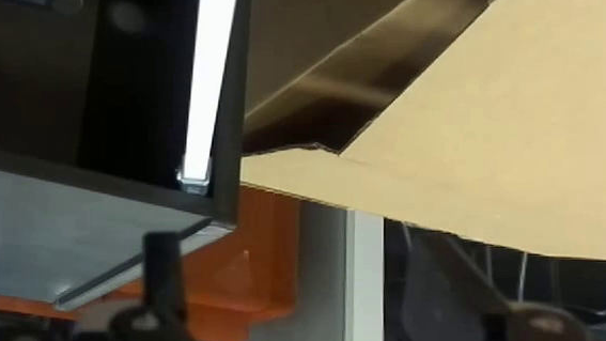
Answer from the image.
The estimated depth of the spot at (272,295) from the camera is three thousand eighty-one millimetres.
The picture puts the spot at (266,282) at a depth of three thousand ninety-one millimetres.
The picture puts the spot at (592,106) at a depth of six hundred sixty-seven millimetres.
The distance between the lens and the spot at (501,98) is six hundred fifty millimetres.
